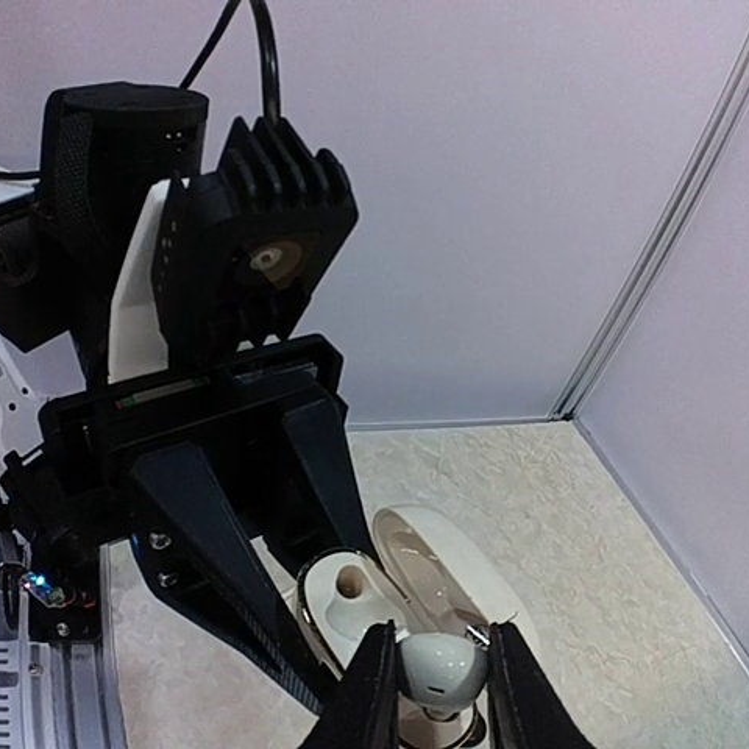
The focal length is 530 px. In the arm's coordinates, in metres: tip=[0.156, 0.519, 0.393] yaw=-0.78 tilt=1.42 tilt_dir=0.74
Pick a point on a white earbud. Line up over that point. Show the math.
White earbud: at (443, 670)
Spot straight below the gripper: (441, 646)
Gap right in the image ≈ -0.002 m
Gap up in the image ≈ -0.009 m
Image right, in the arm's axes = (cos(yaw), sin(yaw)) = (cos(-0.78), sin(-0.78)) = (0.711, -0.703)
Image up, in the arm's axes = (-sin(yaw), cos(yaw)) = (0.703, 0.711)
Move = gap right * image right + gap up * image up = -0.002 * (0.711, -0.703) + (-0.009) * (0.703, 0.711) = (-0.008, -0.005) m
Target = tip + move = (0.156, 0.519) + (-0.008, -0.005) = (0.148, 0.514) m
Length of the move = sqrt((-0.008)^2 + (-0.005)^2) = 0.009 m
Already lined up (within 0.02 m)? 0.009 < 0.02, so yes
